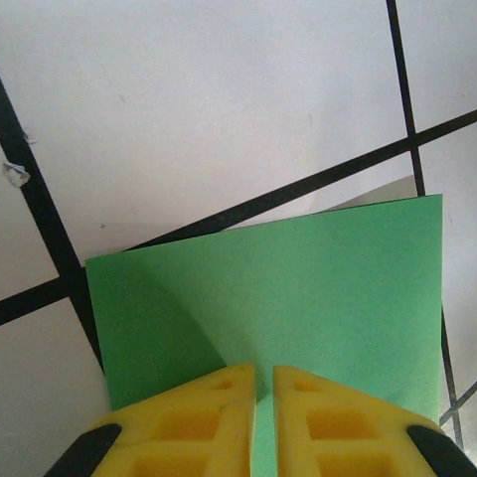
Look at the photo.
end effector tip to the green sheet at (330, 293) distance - 3 cm
